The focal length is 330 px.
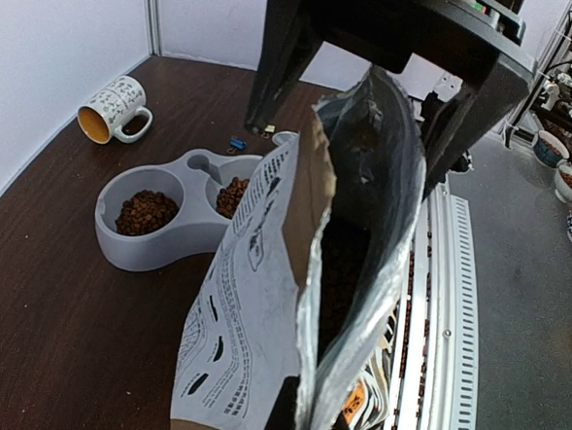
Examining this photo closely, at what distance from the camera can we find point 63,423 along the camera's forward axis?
0.266 metres

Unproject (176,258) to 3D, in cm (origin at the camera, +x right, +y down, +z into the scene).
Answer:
(-14.5, 5.6, 41.4)

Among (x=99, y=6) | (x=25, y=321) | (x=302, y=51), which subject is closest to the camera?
(x=302, y=51)

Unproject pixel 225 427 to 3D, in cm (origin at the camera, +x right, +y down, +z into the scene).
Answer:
(-2.8, 9.3, 12.1)

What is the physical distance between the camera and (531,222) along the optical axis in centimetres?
54.2

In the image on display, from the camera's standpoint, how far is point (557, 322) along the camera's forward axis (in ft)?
1.310

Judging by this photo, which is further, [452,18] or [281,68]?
[281,68]

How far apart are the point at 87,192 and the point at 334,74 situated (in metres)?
0.617

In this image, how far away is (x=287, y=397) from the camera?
0.252 feet

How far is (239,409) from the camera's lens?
12.7 cm

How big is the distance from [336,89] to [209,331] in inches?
27.17

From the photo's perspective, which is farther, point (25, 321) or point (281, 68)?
point (25, 321)

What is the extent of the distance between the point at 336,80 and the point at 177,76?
0.397 metres

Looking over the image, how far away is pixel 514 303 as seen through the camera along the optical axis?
0.422 meters

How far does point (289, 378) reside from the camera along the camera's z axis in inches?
3.41

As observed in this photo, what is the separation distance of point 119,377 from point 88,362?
0.153 ft

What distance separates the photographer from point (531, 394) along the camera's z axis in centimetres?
32.5

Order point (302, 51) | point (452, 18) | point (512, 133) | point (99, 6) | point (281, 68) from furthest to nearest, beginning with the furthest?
point (512, 133) → point (99, 6) → point (302, 51) → point (281, 68) → point (452, 18)

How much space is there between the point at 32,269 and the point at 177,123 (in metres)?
0.381

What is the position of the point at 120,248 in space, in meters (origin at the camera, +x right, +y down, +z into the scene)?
(-0.209, 0.041, 0.377)

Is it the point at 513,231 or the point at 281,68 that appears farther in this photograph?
the point at 513,231

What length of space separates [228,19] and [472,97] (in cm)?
81.2

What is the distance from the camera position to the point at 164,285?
1.305ft
